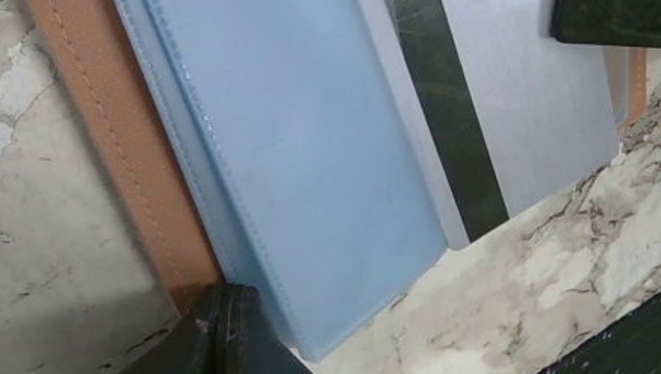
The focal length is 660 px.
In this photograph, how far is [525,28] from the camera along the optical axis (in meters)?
0.17

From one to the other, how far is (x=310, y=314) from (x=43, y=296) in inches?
2.36

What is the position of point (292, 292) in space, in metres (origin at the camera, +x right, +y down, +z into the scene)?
(-0.009, 0.024, 0.148)

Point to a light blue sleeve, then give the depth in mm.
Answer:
(291, 134), 138 mm

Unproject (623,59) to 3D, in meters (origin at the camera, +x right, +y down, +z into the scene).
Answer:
(0.082, -0.035, 0.196)

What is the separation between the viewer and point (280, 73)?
0.13m

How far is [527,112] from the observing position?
0.18 m

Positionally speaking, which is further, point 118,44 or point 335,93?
point 335,93

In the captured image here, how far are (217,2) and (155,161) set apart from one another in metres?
0.03

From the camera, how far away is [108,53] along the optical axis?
116 mm

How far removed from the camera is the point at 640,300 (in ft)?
0.87

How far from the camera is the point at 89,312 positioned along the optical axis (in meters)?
0.14

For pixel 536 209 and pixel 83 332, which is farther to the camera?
pixel 536 209

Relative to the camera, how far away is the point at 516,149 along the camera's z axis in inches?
7.03

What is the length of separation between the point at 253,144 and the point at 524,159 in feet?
0.27

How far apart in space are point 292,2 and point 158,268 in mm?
61

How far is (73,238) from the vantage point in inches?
5.02

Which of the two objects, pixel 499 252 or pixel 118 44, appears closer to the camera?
pixel 118 44
